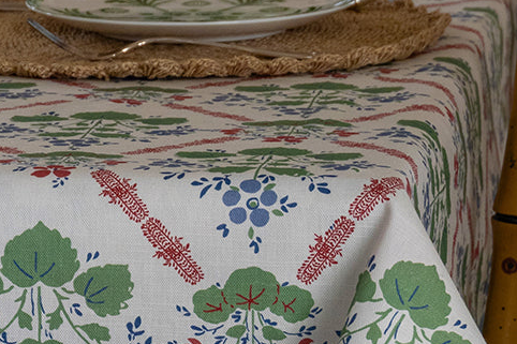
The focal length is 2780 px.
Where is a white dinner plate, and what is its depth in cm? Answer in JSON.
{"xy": [190, 5], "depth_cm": 189.8}
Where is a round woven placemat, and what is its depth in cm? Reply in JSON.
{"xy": [189, 59], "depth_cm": 177.0}
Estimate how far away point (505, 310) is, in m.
1.809
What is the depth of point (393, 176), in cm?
154.8
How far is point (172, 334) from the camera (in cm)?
156.1
